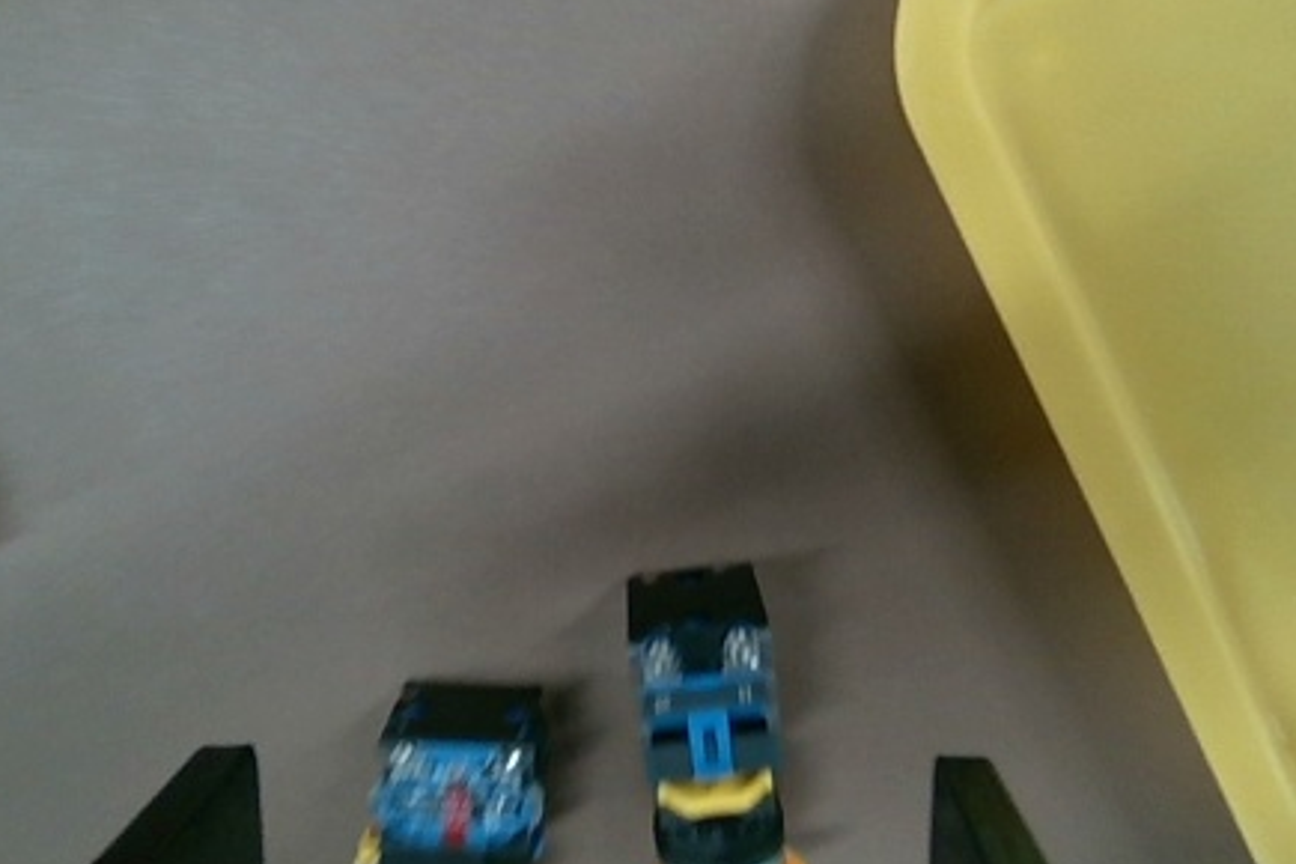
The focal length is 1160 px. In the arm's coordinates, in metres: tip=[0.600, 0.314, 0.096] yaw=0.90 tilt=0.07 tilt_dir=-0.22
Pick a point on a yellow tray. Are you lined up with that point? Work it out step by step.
Yellow tray: pixel (1261, 58)
Going straight down, the gripper lands at: (617, 543)
Gap right in the image ≈ 0.141 m
Gap up in the image ≈ 0.108 m
Image right, in the arm's axes = (cos(yaw), sin(yaw)) = (cos(0.90), sin(0.90)) = (0.622, 0.783)
Image up, in the arm's axes = (-sin(yaw), cos(yaw)) = (-0.783, 0.622)
Move = gap right · image right + gap up · image up = 0.141 · (0.622, 0.783) + 0.108 · (-0.783, 0.622) = (0.003, 0.178) m
Target = tip + move = (0.600, 0.314) + (0.003, 0.178) = (0.603, 0.492) m
Distance to move = √(0.003² + 0.178²) = 0.178 m
Lined up (within 0.02 m)? 0.178 ≥ 0.02, so no
